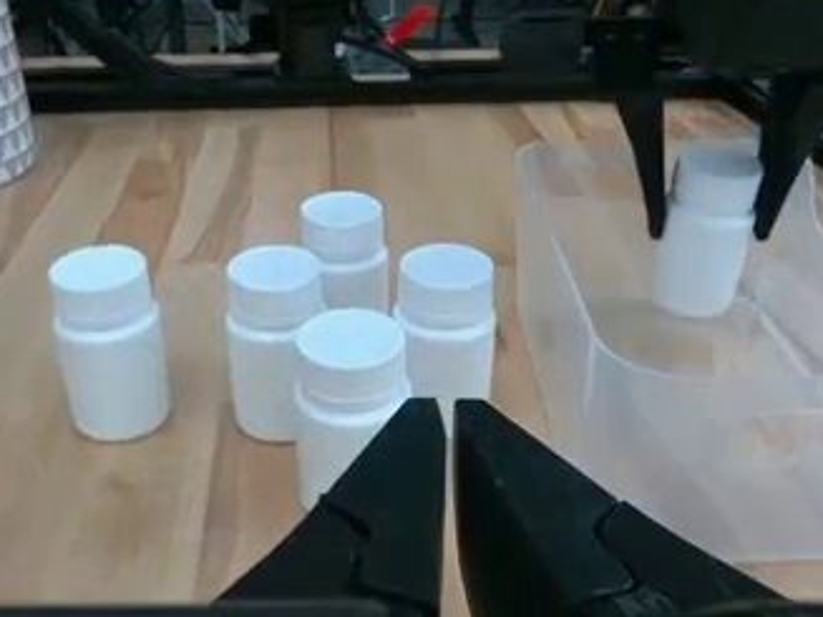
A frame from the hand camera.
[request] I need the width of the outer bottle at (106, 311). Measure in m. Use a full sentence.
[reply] The estimated width of the outer bottle at (106, 311) is 0.038 meters.
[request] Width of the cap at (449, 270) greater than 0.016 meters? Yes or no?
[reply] yes
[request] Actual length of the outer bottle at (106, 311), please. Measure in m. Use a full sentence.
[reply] Measured along its longest side, the outer bottle at (106, 311) is about 0.077 meters.
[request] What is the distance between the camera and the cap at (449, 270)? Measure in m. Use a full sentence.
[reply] Looking through the camera, the cap at (449, 270) is about 0.306 meters away.
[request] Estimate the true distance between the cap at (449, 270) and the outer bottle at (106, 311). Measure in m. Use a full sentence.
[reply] The outer bottle at (106, 311) lies at a distance from the cap at (449, 270) of about 0.127 meters.
